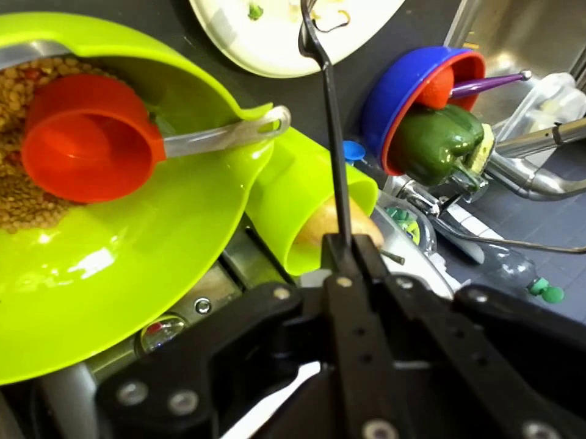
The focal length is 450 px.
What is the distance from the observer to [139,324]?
10.52 inches

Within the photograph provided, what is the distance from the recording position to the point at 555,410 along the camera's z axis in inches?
3.04

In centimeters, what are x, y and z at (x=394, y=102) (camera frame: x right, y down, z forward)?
(9.1, -10.7, 41.1)

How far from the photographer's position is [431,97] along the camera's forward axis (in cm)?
42.0

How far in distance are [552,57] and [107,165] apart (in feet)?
3.034

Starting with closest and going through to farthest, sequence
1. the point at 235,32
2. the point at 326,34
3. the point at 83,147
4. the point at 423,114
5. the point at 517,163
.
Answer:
the point at 83,147, the point at 235,32, the point at 326,34, the point at 423,114, the point at 517,163

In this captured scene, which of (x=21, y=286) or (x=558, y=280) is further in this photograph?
(x=558, y=280)

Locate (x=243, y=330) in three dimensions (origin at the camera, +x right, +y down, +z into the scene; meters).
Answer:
(-0.011, 0.026, 0.103)

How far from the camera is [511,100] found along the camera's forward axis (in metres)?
0.836

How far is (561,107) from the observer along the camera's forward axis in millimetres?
786

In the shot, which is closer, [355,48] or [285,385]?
[285,385]

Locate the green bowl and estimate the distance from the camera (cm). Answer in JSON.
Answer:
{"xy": [165, 244], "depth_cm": 27.9}

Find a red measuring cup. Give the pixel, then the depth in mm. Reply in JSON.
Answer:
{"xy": [88, 144], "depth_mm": 237}

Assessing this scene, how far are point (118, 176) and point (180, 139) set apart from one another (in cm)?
4.6

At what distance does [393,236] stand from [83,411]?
33.4cm

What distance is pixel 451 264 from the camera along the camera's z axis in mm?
747

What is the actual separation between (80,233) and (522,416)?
0.260 m

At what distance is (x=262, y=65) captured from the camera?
0.292m

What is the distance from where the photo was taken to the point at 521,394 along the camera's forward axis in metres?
0.079
